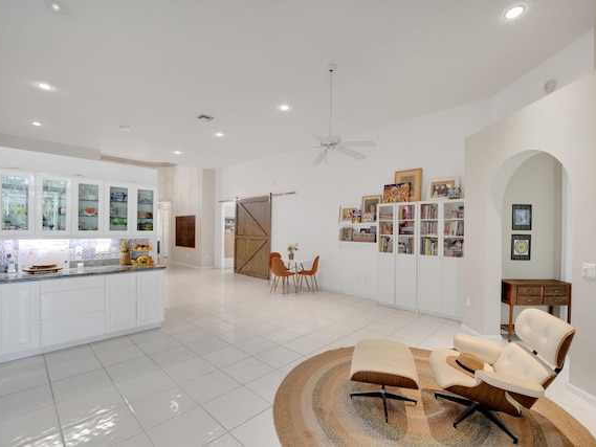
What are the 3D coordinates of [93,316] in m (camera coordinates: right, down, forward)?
(-2.63, 1.20, 3.69)

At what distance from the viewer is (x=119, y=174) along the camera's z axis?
172 inches

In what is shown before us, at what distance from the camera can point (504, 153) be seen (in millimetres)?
3478

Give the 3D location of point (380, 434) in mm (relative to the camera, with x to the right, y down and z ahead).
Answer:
(610, 1554, 2056)

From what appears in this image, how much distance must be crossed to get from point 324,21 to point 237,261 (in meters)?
7.60

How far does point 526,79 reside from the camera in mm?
3729

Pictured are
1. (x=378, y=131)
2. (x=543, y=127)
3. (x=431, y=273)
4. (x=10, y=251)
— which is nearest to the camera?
(x=543, y=127)

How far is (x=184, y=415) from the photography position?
2288mm

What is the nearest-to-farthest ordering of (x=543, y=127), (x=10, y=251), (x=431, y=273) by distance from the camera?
1. (x=543, y=127)
2. (x=10, y=251)
3. (x=431, y=273)

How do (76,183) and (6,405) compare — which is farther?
(76,183)

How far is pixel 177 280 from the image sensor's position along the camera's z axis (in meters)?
8.01

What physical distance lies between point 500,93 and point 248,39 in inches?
149

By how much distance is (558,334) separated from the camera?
6.57ft

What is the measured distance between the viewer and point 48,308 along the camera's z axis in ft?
11.1

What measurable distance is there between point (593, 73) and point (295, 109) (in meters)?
3.62

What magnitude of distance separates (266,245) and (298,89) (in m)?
4.99

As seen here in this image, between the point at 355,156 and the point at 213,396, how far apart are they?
327 cm

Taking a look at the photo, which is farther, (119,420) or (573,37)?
(573,37)

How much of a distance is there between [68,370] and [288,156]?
20.1 feet

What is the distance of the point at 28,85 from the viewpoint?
13.4 feet

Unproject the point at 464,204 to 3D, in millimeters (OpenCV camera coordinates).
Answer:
(2539, -287, 4231)

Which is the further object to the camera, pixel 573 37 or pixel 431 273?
pixel 431 273

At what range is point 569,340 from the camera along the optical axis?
1.95 meters
